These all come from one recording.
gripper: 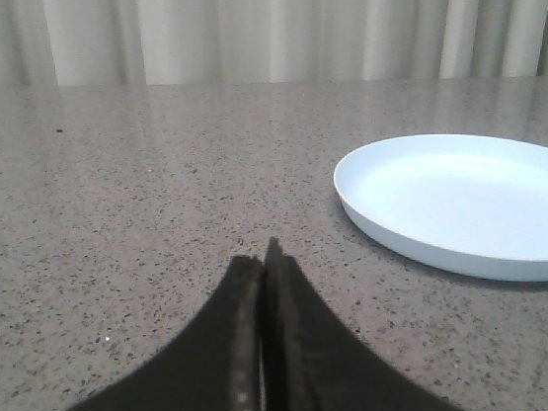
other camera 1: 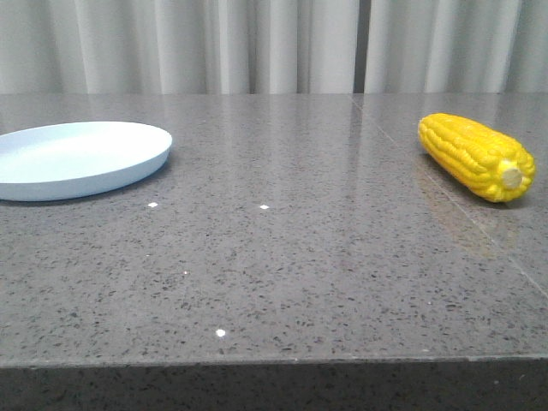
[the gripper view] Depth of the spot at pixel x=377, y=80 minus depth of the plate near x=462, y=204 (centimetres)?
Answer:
35.3
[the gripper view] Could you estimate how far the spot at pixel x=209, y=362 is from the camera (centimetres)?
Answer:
7.0
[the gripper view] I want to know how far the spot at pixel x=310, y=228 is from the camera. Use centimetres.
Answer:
31.2
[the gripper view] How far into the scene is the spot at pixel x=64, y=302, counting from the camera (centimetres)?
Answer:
25.1
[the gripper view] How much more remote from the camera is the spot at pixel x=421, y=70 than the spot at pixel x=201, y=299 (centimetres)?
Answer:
45.0
